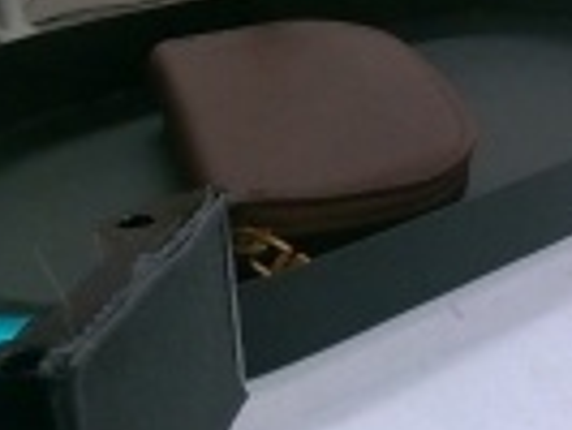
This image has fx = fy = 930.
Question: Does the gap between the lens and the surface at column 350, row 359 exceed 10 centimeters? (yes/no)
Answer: Yes.

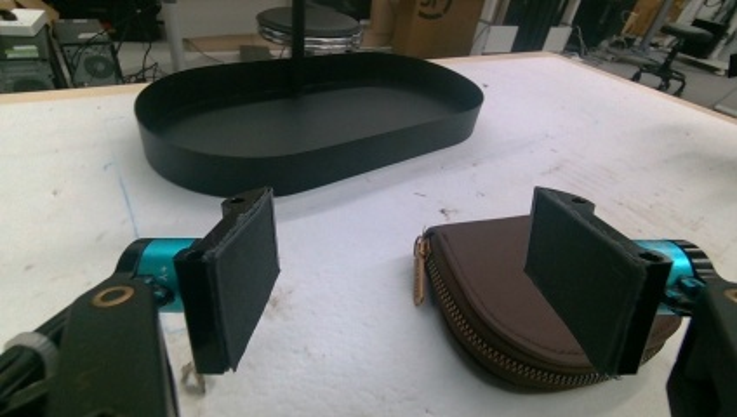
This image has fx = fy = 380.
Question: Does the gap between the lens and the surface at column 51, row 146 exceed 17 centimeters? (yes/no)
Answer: Yes.

